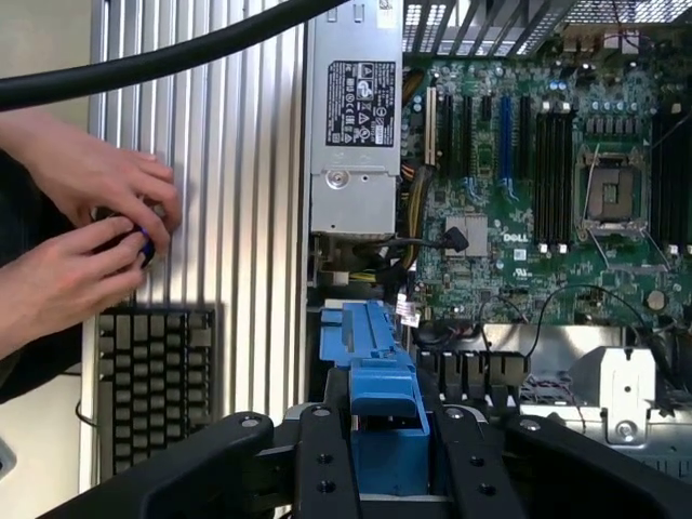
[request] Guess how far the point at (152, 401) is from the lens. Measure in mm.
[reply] 455
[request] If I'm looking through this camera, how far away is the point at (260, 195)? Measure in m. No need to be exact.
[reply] 0.49
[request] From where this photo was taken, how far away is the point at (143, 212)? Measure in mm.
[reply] 440
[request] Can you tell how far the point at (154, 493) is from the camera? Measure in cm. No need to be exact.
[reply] 8
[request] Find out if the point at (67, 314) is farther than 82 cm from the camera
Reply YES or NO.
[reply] NO
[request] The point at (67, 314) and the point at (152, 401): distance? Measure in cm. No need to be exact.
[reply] 13
